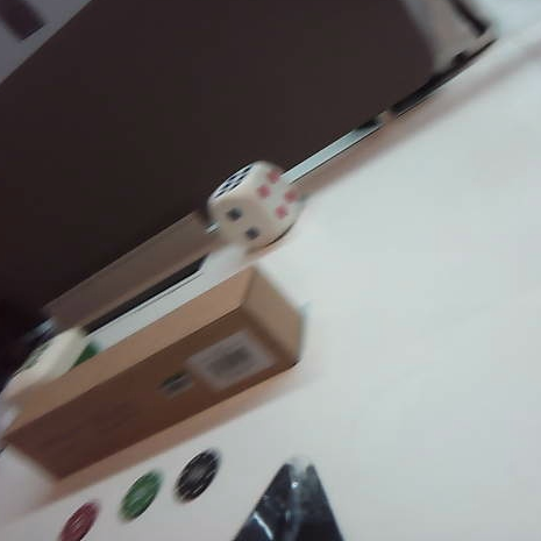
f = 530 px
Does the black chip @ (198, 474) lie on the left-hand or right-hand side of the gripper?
left
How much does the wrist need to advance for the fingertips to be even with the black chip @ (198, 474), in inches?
7.0
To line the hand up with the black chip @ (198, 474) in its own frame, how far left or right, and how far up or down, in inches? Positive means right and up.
(-4.0, -9.6)
